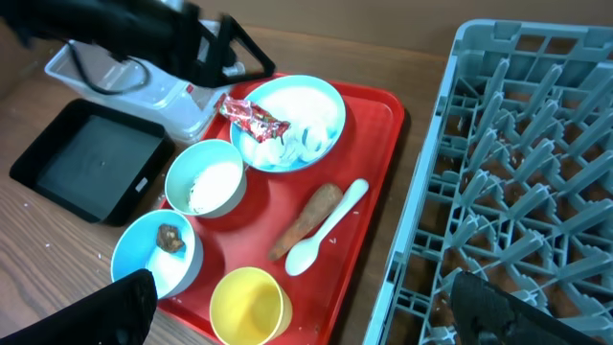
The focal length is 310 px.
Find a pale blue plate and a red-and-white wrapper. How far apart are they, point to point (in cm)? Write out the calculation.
Pale blue plate: at (239, 134), depth ≈ 50.8 cm
Red-and-white wrapper: at (254, 120), depth ≈ 48.7 cm
Difference in the image plane ≈ 3.3 cm
Depth difference = 50.8 - 48.7 = 2.1 cm
Total distance = √(difference in the image plane² + depth difference²) = √(3.3² + 2.1²) = 3.9 cm
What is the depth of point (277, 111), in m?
0.520
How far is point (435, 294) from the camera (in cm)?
33.9
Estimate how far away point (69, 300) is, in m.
0.445
